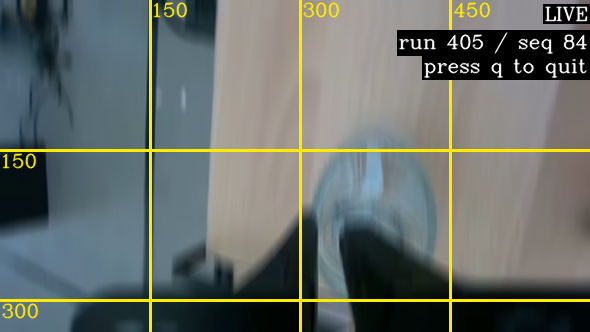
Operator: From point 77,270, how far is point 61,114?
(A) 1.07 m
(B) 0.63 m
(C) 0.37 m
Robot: (A)
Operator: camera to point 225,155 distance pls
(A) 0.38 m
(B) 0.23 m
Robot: (B)
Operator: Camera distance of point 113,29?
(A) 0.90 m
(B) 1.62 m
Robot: (B)
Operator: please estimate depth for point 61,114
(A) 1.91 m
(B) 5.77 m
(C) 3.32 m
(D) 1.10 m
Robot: (A)
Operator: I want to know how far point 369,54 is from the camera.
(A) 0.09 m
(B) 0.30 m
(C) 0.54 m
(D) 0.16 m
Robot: (B)
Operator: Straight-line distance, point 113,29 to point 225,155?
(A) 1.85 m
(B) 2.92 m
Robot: (A)
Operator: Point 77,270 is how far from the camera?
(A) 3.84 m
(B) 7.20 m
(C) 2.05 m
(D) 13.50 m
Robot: (C)
